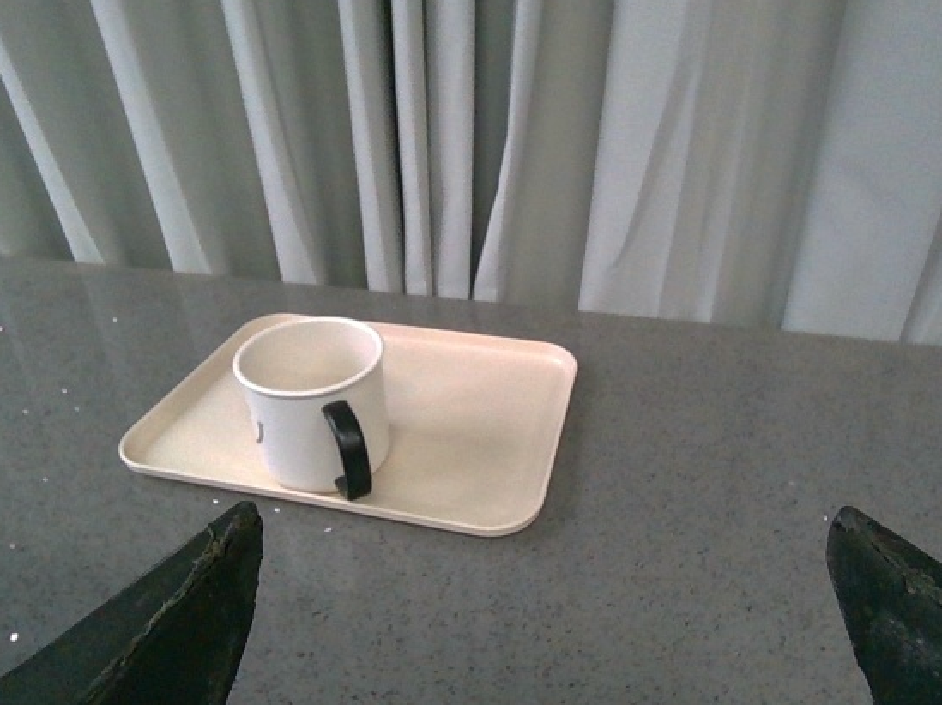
Which way does the mug need to move, left or right, to be horizontally centred in the photo?
right
Up or down in the image: which way must the handle move to reach the mug?
up
In the frame, are the jaws right or left of the handle?
right
